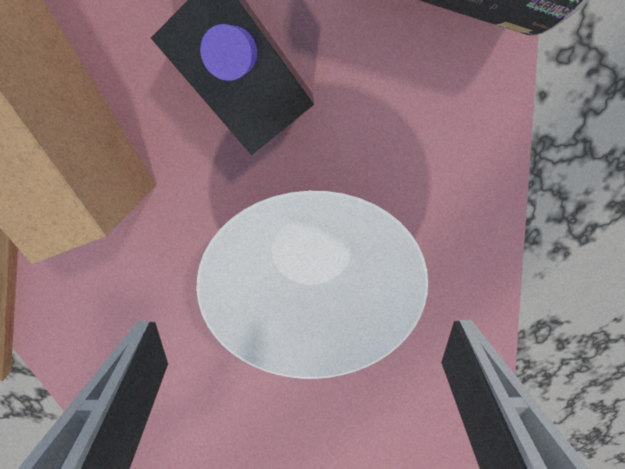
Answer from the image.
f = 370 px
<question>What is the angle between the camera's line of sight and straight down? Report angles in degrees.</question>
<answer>around 28°</answer>
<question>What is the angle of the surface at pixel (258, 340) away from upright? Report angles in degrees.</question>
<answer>around 35°</answer>
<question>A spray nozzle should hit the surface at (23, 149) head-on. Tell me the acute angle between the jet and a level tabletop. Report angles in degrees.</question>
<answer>around 90°</answer>
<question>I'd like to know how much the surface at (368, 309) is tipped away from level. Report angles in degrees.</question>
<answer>around 54°</answer>
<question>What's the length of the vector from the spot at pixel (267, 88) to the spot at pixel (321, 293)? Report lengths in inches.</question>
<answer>around 6.6 inches</answer>
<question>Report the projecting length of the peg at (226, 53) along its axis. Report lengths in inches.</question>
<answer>around 0.9 inches</answer>
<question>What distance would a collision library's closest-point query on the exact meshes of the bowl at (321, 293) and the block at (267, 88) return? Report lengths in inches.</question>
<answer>around 1.1 inches</answer>
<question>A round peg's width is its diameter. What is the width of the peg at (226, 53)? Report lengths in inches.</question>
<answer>around 0.9 inches</answer>
